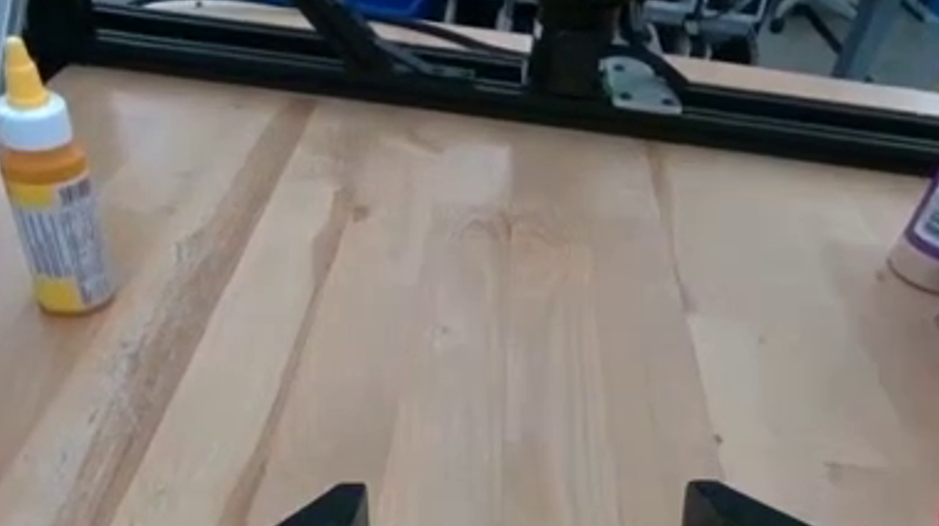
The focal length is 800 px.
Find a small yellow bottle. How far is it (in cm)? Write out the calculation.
Pixel: (48, 188)
Endpoints: (8, 35), (83, 312)
Apparent size = √((83 - 8)² + (312 - 35)²) = 287 px
Real size ≈ 11.8 cm
Distance from the camera = focal length · real size / apparent size = 800 · 11.8 / 287 = 32.9 cm
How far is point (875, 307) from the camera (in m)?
0.445
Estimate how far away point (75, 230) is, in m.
0.342
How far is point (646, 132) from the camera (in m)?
0.574
